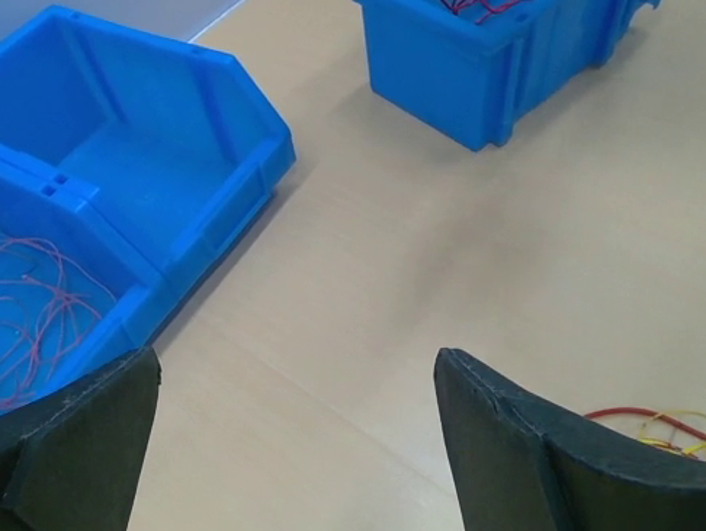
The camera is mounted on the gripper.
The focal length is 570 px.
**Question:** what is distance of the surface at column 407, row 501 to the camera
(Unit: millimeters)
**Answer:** The surface at column 407, row 501 sits about 324 millimeters away.

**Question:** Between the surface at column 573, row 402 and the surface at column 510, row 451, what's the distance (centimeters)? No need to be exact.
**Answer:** My estimate is 28 centimeters.

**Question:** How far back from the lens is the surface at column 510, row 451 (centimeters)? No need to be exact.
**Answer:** 9 centimeters from the camera.

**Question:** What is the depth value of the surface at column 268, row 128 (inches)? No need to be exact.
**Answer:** Roughly 17 inches from the viewpoint.

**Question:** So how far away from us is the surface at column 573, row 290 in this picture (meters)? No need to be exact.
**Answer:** Around 0.40 meters.

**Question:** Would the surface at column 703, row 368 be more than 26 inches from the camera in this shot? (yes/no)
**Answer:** no

